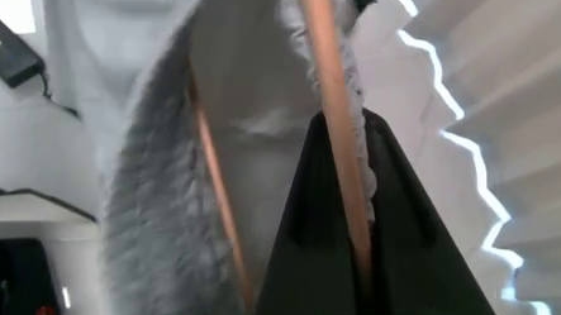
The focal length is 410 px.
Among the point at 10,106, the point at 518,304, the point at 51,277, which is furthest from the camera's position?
the point at 518,304

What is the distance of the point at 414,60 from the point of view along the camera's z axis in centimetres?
145.6

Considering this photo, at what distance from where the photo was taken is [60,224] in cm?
78.6

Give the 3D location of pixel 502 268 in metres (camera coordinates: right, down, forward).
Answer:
(0.723, 0.364, 1.301)

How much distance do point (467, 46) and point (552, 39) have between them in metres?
0.309

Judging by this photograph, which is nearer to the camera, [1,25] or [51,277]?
[51,277]

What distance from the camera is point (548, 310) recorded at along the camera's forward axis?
49.95 inches

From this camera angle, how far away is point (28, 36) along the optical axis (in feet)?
3.522

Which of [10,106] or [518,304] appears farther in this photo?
[518,304]

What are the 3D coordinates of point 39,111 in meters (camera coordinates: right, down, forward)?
(-0.587, -0.113, 1.034)

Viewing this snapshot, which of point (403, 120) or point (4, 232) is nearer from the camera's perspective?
point (4, 232)

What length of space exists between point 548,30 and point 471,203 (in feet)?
1.932

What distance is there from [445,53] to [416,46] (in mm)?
110

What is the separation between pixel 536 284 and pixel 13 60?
5.107ft

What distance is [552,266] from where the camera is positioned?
115.3 centimetres

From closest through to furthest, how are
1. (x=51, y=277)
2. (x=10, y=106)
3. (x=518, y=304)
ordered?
1. (x=51, y=277)
2. (x=10, y=106)
3. (x=518, y=304)

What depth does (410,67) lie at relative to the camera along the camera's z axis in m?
1.439

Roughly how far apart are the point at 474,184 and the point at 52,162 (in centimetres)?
126.2

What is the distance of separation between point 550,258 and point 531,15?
0.713 metres

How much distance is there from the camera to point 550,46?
106.2cm

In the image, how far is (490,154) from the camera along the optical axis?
4.386 ft

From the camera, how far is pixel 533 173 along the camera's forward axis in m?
1.176

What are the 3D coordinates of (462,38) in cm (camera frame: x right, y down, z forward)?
(63.3, -41.4, 135.2)
